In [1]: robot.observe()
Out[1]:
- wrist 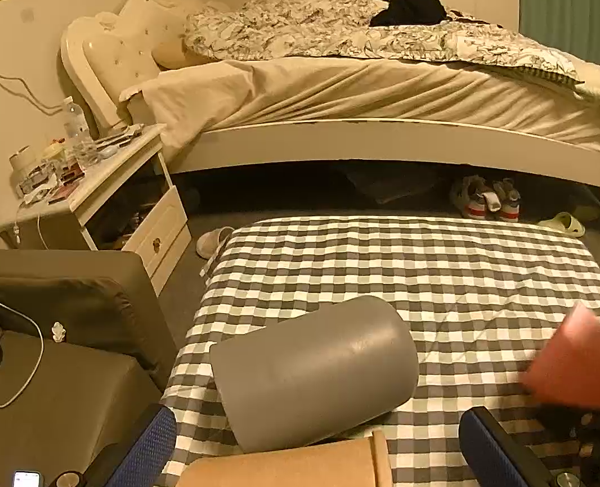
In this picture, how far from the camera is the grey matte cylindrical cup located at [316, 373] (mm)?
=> 153 millimetres
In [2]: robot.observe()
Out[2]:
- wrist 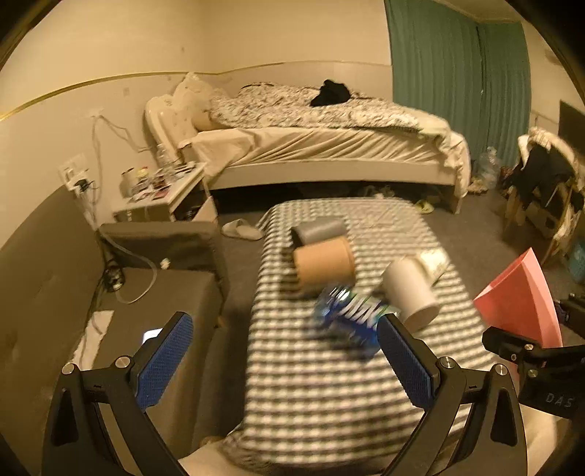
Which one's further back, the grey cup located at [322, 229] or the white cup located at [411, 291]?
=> The grey cup
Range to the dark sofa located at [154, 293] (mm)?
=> 671 millimetres
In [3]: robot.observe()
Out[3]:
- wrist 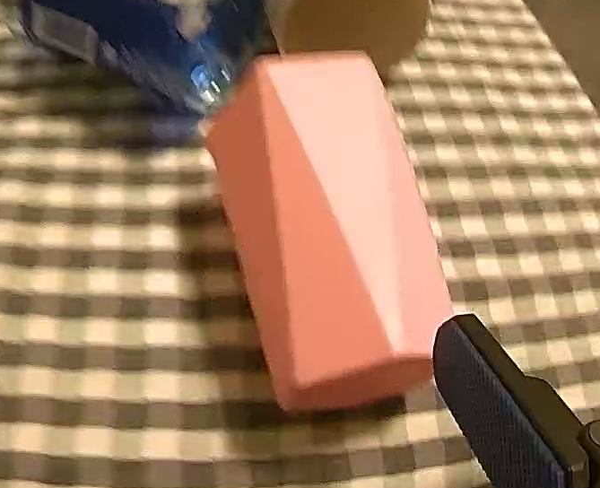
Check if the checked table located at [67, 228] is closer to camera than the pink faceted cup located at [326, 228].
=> No
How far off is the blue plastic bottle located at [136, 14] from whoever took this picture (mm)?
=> 182 millimetres
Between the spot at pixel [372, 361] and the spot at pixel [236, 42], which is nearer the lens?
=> The spot at pixel [372, 361]
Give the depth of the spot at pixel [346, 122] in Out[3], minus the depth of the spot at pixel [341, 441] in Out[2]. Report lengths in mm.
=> -36 millimetres
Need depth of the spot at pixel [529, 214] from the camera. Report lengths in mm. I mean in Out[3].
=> 222 millimetres
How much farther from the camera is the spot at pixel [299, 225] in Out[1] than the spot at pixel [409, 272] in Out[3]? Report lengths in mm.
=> 214 millimetres
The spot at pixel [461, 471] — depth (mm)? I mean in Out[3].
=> 162 millimetres
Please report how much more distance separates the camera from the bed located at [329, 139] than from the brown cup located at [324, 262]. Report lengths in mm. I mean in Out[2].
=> 835 millimetres
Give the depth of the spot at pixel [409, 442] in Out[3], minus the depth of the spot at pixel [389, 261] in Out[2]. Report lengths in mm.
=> -248 millimetres
